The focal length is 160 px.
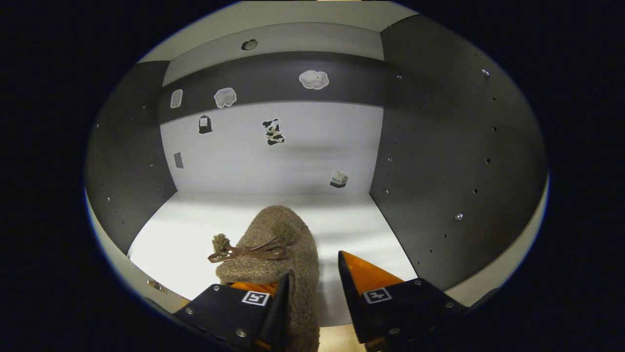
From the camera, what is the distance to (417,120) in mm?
163

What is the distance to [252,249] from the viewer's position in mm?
121

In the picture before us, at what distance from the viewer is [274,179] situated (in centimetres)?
31.9

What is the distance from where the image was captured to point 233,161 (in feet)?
0.95

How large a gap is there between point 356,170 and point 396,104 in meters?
0.17

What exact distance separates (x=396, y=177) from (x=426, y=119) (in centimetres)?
12.0

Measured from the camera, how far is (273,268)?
0.10 metres

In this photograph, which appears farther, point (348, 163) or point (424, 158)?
point (348, 163)

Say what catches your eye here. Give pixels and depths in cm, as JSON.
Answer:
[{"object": "brown shoe", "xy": [273, 244], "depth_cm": 13.0}]

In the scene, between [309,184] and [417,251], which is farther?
[309,184]

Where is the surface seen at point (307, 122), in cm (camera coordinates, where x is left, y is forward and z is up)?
(1.1, 26.0, 11.5)

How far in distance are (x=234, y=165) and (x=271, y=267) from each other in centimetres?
25.7

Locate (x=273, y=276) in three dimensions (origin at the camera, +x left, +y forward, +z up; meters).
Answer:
(0.030, 0.091, -0.081)

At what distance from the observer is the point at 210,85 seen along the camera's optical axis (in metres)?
0.19

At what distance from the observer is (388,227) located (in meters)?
0.25

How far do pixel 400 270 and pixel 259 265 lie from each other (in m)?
0.19

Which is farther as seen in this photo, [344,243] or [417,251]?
[344,243]

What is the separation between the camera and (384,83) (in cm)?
21.7
